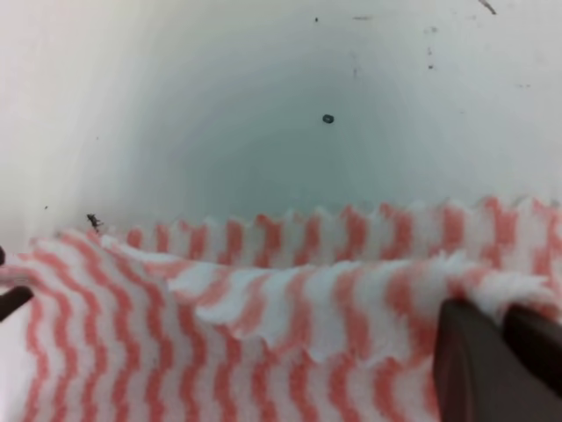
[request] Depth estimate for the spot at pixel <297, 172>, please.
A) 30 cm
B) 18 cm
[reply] B
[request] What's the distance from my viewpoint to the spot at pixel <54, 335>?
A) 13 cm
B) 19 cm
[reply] B
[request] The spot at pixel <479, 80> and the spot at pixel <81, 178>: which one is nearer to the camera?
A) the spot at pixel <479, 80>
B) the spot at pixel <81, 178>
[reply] A
